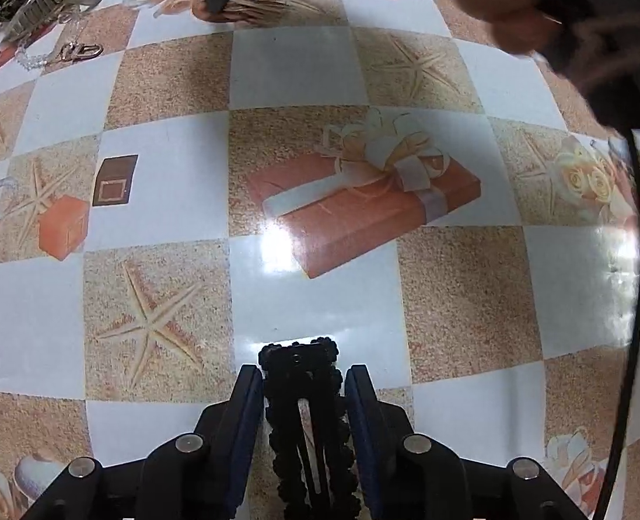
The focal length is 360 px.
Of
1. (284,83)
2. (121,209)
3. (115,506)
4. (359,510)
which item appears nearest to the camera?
(115,506)

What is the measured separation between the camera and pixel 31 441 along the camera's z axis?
108mm

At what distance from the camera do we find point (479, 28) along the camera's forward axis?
0.642ft

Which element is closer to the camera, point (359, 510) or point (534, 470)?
point (534, 470)

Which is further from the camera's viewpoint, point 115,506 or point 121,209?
point 121,209

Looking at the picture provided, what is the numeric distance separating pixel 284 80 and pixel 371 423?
0.157 metres

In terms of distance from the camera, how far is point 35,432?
0.358ft

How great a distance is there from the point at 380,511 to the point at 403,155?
141 millimetres

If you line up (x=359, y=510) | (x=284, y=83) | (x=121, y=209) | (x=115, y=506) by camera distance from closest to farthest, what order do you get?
(x=115, y=506) → (x=359, y=510) → (x=121, y=209) → (x=284, y=83)

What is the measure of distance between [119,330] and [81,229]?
5.0cm

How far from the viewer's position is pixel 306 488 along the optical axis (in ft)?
0.348

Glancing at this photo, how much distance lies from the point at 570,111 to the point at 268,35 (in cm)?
19.7

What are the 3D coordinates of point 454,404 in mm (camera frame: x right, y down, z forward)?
(54, 57, 129)

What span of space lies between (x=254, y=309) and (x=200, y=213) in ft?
0.149

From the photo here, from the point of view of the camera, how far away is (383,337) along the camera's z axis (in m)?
0.135

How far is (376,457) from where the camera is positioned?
0.075m

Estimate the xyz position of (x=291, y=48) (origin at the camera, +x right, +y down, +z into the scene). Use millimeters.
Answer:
(-14, -115, 172)

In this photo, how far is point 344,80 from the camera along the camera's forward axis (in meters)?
0.168

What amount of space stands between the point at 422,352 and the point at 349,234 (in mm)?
55

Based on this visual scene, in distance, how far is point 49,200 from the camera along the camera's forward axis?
13.8 centimetres

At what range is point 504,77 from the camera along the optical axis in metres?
0.183

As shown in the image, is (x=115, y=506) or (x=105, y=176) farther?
(x=105, y=176)

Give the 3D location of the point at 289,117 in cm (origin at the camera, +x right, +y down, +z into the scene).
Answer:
(-1.3, -6.7, 15.8)
